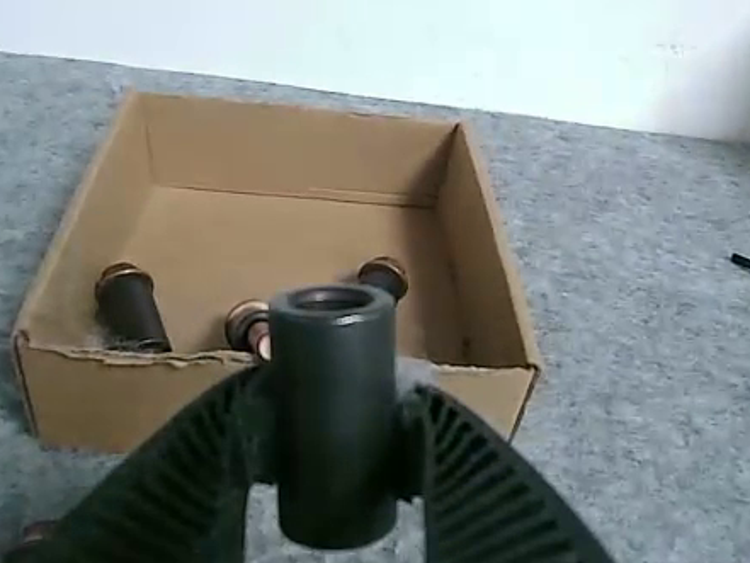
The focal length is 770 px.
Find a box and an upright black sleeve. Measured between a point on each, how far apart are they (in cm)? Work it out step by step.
Box: pixel (102, 395), depth ≈ 23.4 cm
Upright black sleeve: pixel (329, 342), depth ≈ 11.4 cm
Offset in the image plane ≈ 8.3 cm
Depth offset = 23.4 - 11.4 = 12.0 cm
Total distance = sqrt(offset in the image plane^2 + depth offset^2) = sqrt(8.3^2 + 12.0^2) = 14.6 cm
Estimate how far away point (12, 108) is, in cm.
40.3
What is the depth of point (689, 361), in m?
0.326
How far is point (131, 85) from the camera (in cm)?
44.6
